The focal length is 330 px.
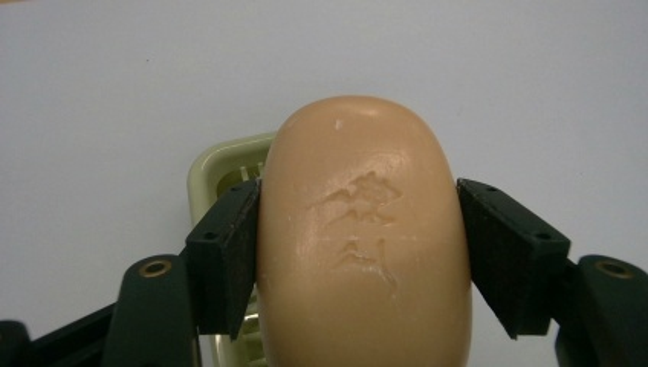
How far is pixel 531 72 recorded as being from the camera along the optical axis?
0.240 metres

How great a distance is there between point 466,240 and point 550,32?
0.873 ft

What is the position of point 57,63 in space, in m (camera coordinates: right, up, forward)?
(-0.176, 0.079, 0.217)

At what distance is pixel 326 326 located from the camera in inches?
2.79

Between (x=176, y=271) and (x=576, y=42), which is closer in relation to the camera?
(x=176, y=271)

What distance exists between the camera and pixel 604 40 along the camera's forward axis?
0.869ft

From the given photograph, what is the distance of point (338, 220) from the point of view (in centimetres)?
7.8

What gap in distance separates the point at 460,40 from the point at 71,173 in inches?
10.79

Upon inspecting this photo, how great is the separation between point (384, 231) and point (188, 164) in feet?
0.467

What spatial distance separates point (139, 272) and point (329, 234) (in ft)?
0.130

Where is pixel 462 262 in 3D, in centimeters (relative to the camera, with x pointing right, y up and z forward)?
(3.4, -1.9, 8.2)

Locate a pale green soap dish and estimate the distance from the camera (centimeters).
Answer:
(222, 173), 15.7 centimeters

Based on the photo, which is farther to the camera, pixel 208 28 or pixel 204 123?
pixel 208 28

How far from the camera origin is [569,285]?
6.5 cm

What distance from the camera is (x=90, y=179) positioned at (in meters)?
0.177

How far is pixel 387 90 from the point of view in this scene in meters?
0.222

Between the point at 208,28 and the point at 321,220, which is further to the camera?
the point at 208,28

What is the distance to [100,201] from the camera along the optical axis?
0.562 ft
